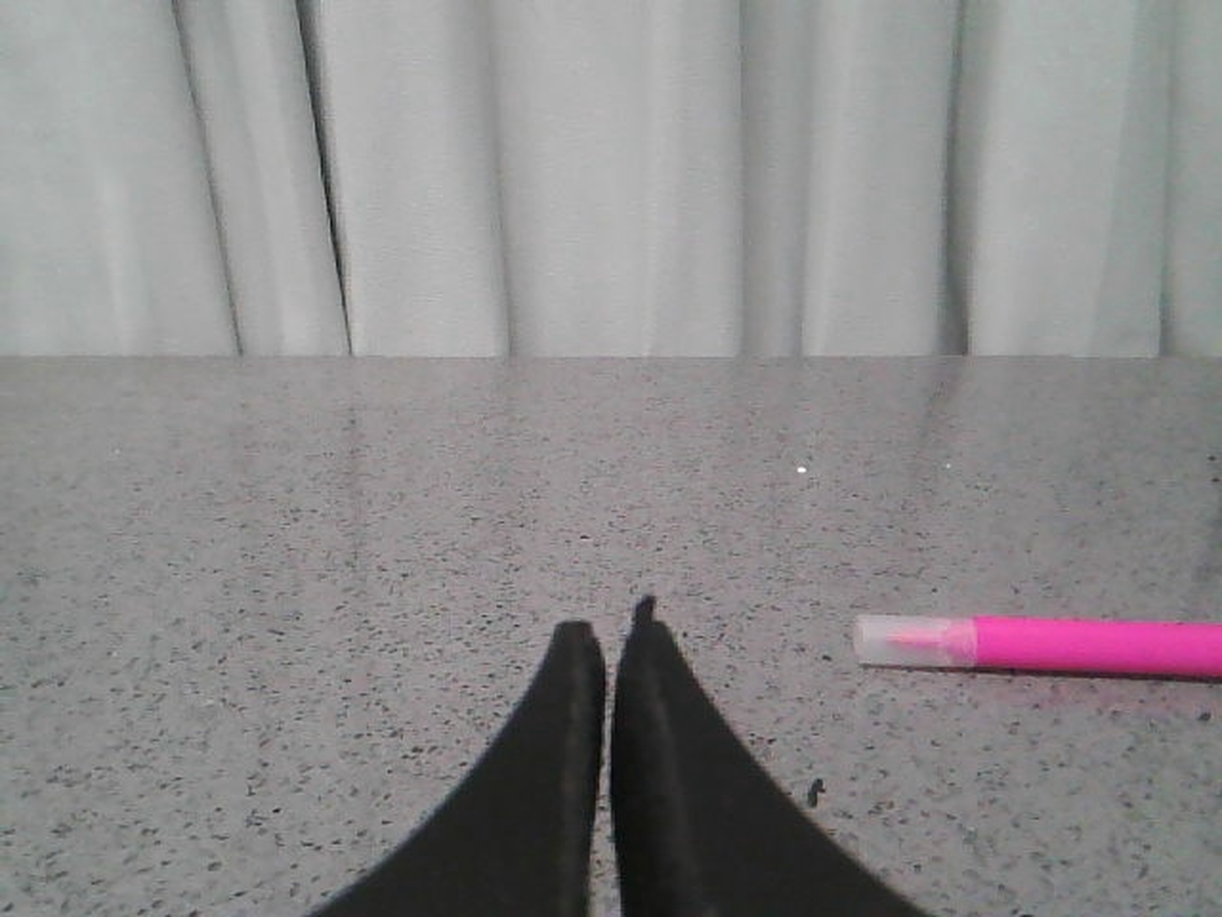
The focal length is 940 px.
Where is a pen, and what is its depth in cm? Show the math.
Location: (1041, 644)
Opposite edges: (1037, 669), (1038, 617)
Apparent size = √((1038 - 1037)² + (669 - 617)²) = 52 px
Physical size ≈ 1.6 cm
Depth = focal length × physical size / apparent size = 940 × 1.6 / 52 = 28.9 cm
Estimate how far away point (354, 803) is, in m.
0.241
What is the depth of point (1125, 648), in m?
0.290
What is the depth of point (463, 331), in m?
0.627
